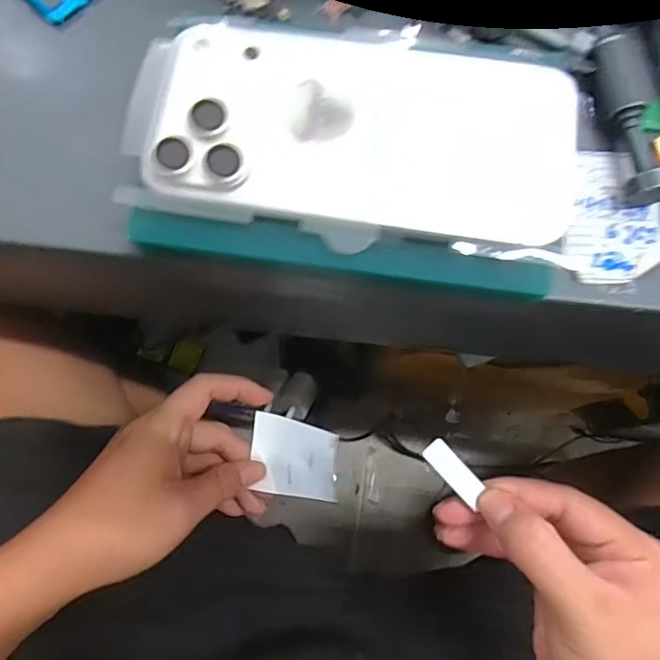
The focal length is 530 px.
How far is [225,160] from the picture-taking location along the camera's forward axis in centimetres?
19.6

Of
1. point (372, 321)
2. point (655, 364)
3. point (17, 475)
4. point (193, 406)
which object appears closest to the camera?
point (193, 406)

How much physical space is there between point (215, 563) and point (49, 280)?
0.267m

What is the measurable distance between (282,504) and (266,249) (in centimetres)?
77.9

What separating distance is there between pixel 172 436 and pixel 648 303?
0.260 metres

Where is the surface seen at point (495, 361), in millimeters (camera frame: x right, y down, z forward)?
(216, 41, 686)

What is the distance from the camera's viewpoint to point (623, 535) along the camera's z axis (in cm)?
25.2

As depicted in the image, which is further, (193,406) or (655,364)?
(655,364)

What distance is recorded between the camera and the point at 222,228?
0.655 feet

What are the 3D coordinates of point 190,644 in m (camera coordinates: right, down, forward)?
(-0.097, 0.217, 0.363)

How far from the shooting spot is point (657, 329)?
570 millimetres

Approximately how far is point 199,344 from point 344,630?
16.60 inches

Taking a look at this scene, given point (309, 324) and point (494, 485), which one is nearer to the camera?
point (494, 485)

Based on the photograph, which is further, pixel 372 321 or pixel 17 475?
pixel 372 321

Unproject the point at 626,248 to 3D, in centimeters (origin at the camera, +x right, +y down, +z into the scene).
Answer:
(12.3, -3.4, 21.9)

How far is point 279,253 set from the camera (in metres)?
0.199

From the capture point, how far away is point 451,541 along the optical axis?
0.933 ft

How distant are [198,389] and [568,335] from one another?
472 millimetres

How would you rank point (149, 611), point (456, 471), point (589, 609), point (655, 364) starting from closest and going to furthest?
point (589, 609) < point (456, 471) < point (149, 611) < point (655, 364)

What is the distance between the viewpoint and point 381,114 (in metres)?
0.205

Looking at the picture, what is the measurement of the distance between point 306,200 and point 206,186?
0.037 metres

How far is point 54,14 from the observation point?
24.6 centimetres

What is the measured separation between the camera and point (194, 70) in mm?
205
